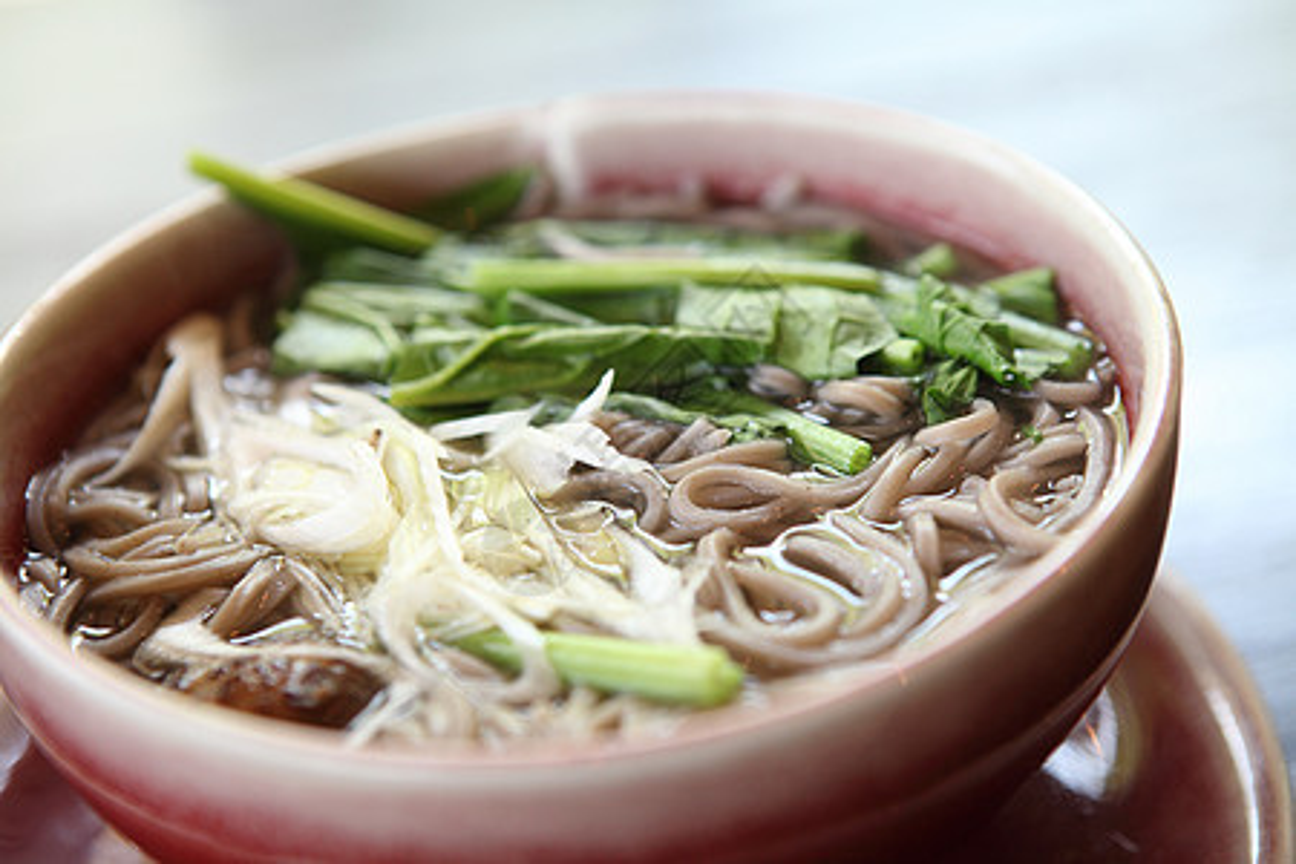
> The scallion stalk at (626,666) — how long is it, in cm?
3.4 cm.
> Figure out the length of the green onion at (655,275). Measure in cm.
6.7 cm.
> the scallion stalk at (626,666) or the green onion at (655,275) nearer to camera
The scallion stalk.
